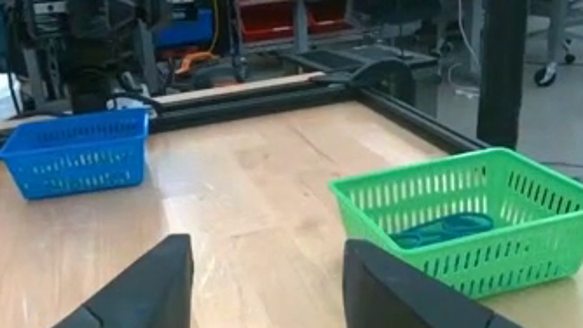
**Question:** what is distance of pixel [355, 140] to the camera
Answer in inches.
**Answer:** 26.4 inches

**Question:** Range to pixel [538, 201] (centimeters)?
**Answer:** 43.5 centimeters

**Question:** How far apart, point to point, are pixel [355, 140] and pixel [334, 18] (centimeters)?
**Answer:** 331.7 centimeters

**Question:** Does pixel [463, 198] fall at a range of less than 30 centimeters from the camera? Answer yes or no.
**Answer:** no

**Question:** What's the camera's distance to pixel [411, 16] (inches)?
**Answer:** 149.0 inches

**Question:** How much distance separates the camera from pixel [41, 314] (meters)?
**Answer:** 0.384 meters

